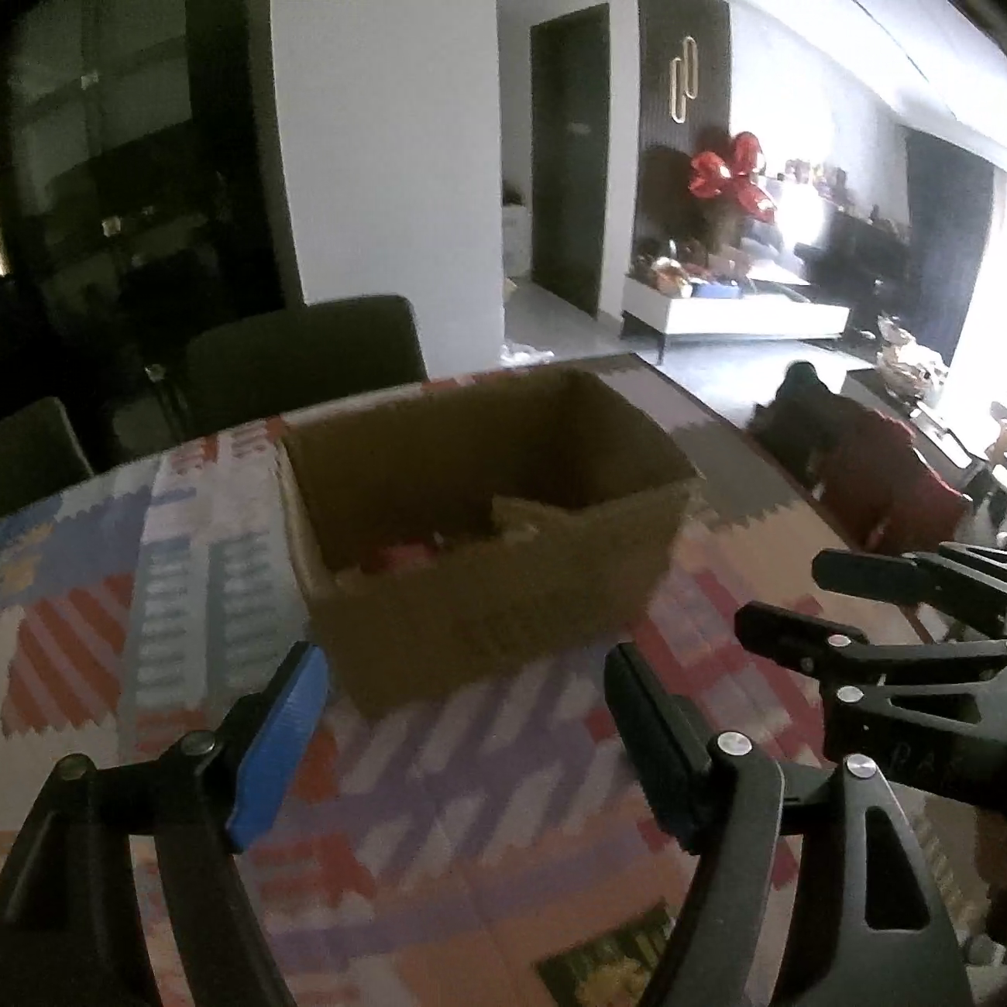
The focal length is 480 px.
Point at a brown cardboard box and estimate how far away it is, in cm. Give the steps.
Pixel: (391, 473)
Edge pixels: (456, 387), (536, 657)
Apparent size = sqrt((536 - 456)^2 + (657 - 387)^2) = 282 px
True size: about 19.9 cm
Depth = focal length * true size / apparent size = 480 * 19.9 / 282 = 33.9 cm
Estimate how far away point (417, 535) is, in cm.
40.8
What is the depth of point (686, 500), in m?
0.26
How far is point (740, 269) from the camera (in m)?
2.08
